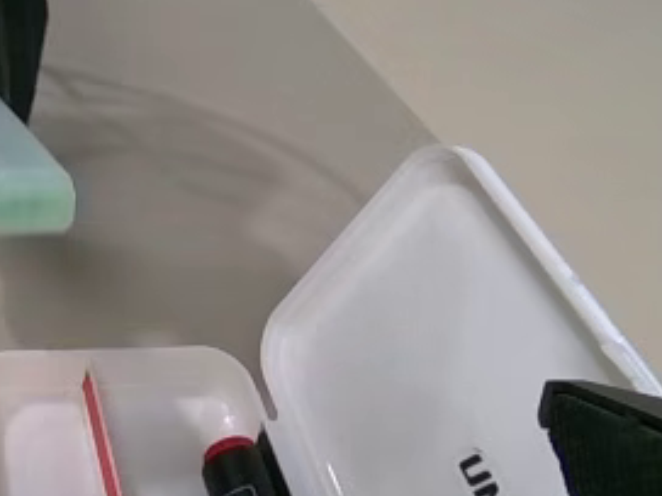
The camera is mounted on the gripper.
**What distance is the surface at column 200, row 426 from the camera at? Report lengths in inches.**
11 inches from the camera.

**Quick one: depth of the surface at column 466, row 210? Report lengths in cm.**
Roughly 25 centimeters.

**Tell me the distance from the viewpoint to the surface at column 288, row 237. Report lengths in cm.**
Depth: 37 centimeters.

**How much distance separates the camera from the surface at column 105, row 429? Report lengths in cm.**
Somewhere near 26 centimeters.

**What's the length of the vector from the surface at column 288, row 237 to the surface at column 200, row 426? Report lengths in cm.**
Around 11 centimeters.

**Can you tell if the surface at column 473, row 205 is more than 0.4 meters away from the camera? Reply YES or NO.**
NO.

